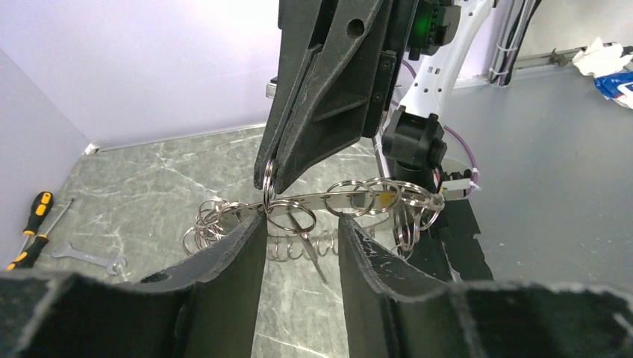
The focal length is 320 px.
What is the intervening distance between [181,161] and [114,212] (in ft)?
0.54

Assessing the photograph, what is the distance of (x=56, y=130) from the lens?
2.414 feet

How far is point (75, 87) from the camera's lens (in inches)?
28.09

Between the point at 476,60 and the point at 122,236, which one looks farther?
the point at 476,60

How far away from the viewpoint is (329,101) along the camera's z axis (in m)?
0.16

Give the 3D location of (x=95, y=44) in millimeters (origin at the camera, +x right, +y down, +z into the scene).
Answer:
(-446, -277, 646)

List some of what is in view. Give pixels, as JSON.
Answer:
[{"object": "keyring", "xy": [351, 198]}]

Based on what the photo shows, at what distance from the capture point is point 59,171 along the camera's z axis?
0.73 meters

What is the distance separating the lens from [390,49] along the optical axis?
0.592ft

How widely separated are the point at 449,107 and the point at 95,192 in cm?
78.2

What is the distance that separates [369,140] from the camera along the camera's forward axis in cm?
66.0

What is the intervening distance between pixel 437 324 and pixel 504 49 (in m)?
0.78

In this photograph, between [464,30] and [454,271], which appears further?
[454,271]

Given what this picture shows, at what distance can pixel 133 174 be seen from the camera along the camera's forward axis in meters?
0.71

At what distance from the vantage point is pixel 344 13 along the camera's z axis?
5.74 inches

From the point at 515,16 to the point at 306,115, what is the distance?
674 mm

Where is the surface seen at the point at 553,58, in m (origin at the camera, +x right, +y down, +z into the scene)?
(0.543, -0.280, 0.727)

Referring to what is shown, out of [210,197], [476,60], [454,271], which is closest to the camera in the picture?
[454,271]
